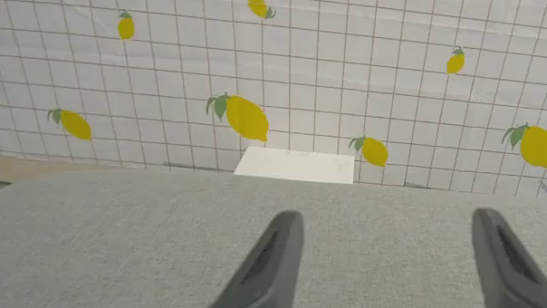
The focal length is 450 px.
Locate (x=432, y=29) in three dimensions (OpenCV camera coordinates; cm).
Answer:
(28.4, -22.7, 78.2)

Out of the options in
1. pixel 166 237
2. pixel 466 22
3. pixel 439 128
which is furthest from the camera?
pixel 439 128

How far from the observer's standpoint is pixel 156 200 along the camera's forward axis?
386 millimetres

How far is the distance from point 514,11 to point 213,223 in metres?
0.68

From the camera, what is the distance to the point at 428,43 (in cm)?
79.3

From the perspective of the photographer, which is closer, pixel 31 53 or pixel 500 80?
pixel 500 80

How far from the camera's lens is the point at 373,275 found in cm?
28.1

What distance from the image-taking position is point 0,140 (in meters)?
1.05

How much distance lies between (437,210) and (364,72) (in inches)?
20.86

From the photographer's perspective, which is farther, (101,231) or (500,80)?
(500,80)

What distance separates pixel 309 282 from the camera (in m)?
0.28

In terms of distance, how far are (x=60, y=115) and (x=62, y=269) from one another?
76.1 cm

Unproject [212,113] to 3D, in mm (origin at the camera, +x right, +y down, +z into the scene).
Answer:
(-116, -79, 937)

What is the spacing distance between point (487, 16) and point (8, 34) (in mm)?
872

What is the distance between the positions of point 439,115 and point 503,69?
146mm

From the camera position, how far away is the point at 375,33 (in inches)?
31.74

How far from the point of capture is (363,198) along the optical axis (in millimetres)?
374

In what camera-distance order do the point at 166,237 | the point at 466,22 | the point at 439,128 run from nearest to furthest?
the point at 166,237, the point at 466,22, the point at 439,128

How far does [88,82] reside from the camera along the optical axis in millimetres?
954

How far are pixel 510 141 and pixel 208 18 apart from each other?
0.62 m

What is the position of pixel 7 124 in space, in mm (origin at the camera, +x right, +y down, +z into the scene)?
(-532, -56, 1031)

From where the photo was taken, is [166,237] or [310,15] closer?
[166,237]

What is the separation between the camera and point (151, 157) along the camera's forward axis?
1007 millimetres
